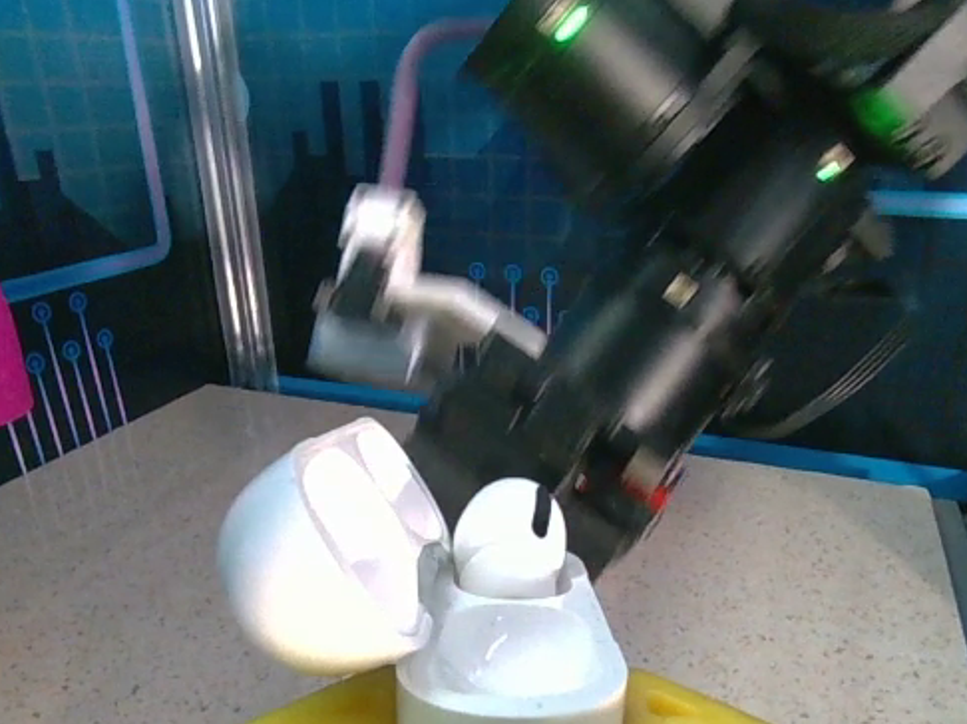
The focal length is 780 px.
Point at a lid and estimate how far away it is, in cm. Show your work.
Location: (325, 538)
Opposite edges: (283, 460), (391, 661)
Apparent size = √((391 − 283)² + (661 − 460)²) = 228 px
True size ≈ 1.9 cm
Distance = focal length × true size / apparent size = 780 × 1.9 / 228 = 6.5 cm
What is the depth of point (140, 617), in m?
0.466
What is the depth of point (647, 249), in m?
0.227
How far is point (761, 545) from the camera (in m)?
0.532
